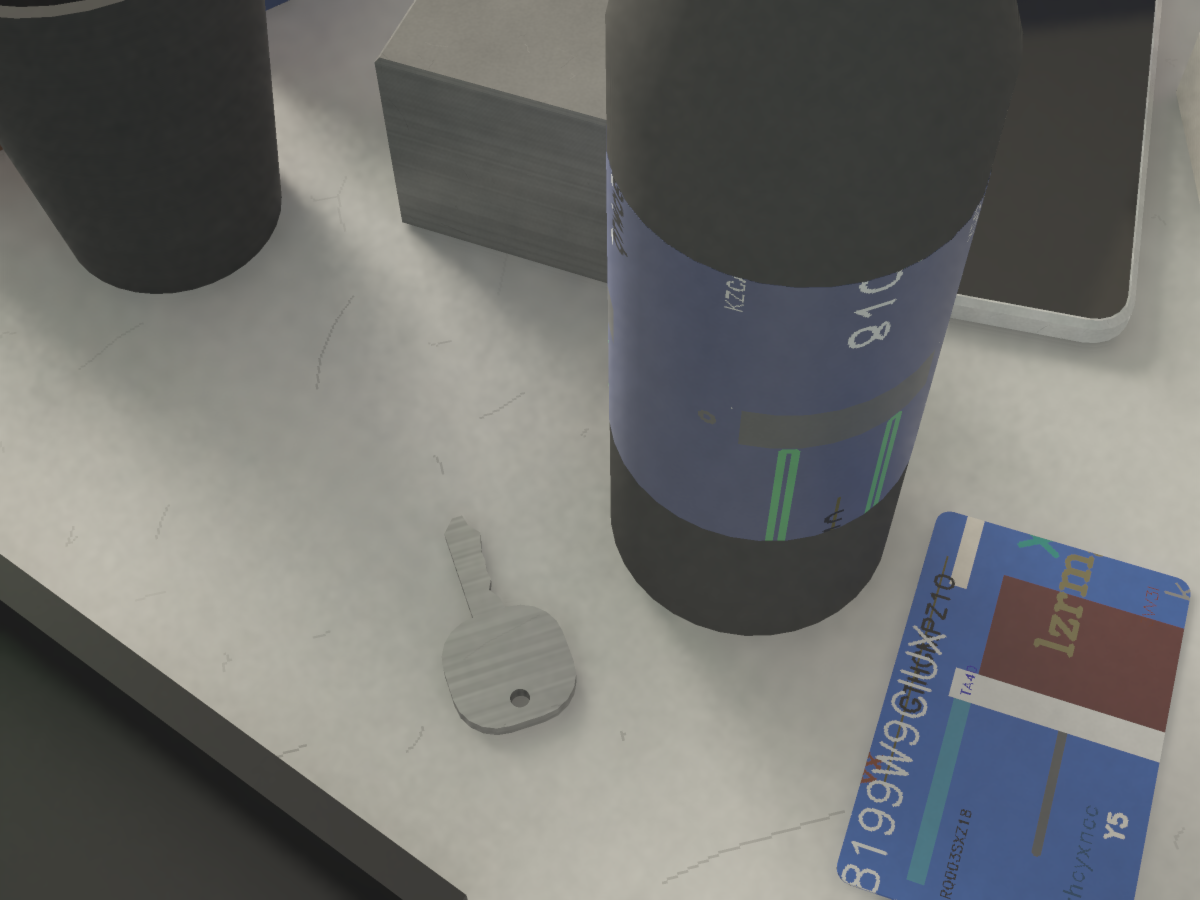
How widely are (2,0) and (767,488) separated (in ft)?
0.68

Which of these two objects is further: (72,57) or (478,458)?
(478,458)

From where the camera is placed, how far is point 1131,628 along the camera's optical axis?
0.33 metres

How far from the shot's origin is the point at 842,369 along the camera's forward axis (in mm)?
254

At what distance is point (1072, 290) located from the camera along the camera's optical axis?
369 mm

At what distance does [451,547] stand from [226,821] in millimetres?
72

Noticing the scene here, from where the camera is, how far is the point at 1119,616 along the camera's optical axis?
332 mm

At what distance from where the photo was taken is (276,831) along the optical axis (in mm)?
307

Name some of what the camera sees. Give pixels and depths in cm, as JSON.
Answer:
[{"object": "card", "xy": [1018, 724], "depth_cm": 32.0}]

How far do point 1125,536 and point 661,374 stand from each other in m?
0.13

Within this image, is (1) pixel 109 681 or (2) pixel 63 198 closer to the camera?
(1) pixel 109 681

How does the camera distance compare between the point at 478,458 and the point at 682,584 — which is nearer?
the point at 682,584

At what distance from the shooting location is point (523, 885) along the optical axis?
304mm

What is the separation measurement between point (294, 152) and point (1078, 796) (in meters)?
0.24

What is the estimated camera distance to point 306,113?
0.41 meters

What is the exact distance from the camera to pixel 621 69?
22.5 cm

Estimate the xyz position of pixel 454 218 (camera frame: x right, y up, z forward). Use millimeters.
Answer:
(-35, 55, 383)

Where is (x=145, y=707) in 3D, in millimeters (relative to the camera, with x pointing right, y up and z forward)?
(-85, -48, 300)
